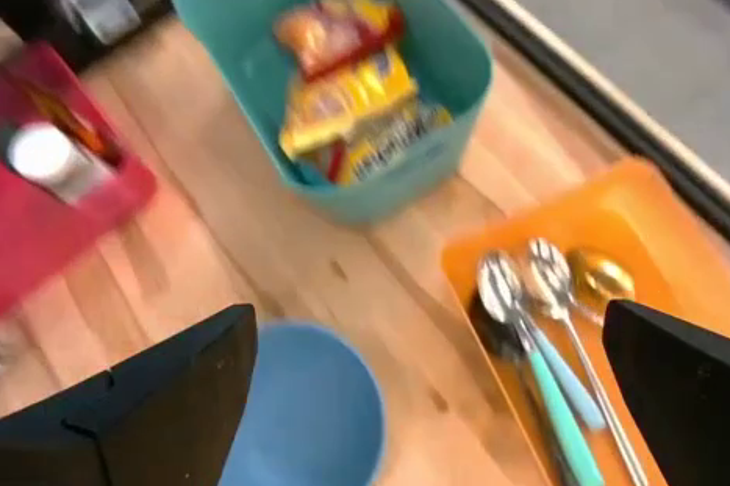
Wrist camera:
Depth-wise, along the approach, the orange tray @ (624, 217) lies in front of the fingers by 33.5 cm.
From the hand's current position, the orange tray @ (624, 217) is to the right.
